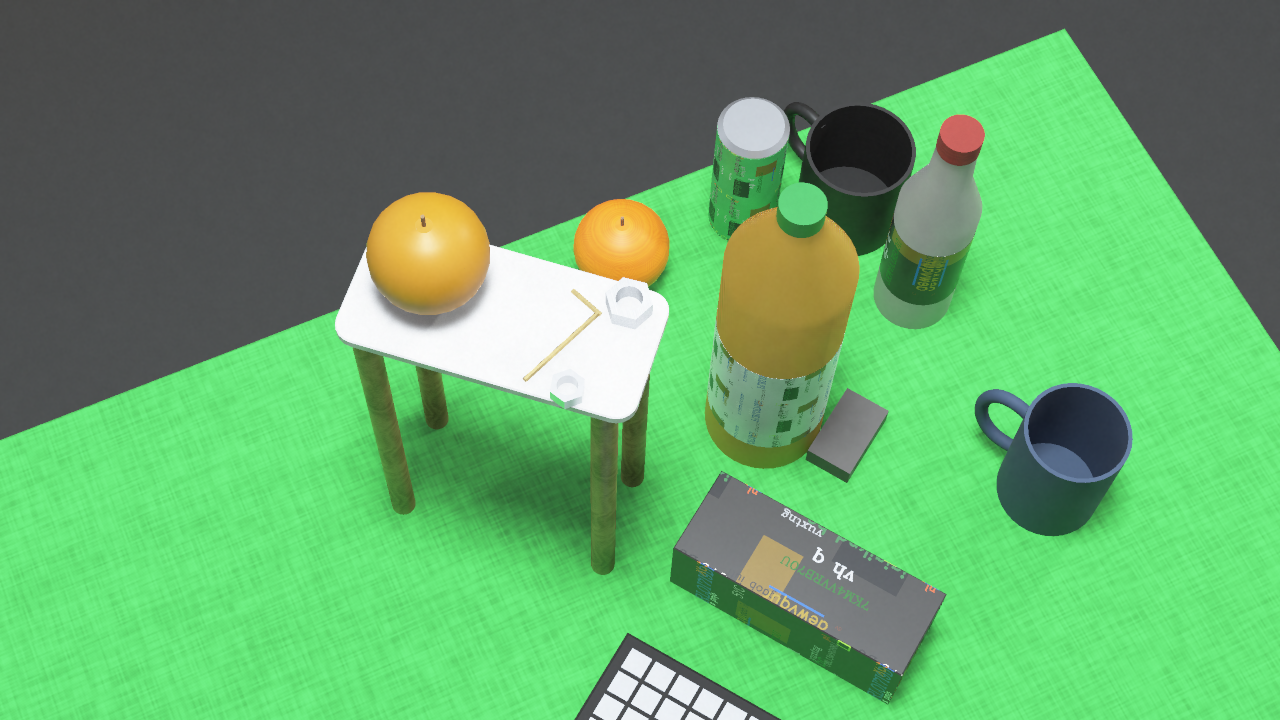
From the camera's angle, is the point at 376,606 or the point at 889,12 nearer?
the point at 376,606

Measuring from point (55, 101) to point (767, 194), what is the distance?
115.7 cm

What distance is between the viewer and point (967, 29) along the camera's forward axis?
2.370 m

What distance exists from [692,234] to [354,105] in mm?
882

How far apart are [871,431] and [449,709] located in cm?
36.7

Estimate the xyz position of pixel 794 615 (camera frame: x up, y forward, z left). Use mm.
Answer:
(-173, 1325, -105)

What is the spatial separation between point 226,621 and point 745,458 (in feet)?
1.283

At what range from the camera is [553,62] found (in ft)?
7.666

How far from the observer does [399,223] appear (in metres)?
1.135

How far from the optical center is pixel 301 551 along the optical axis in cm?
141.1

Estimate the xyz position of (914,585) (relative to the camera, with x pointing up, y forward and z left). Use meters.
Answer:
(-0.154, 1.336, -0.188)

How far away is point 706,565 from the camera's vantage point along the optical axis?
4.394 ft

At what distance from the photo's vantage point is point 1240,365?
149.3 centimetres

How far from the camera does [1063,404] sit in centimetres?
139.4

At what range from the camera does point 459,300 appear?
115.1 centimetres

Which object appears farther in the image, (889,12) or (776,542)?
(889,12)

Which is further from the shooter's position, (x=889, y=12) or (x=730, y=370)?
(x=889, y=12)
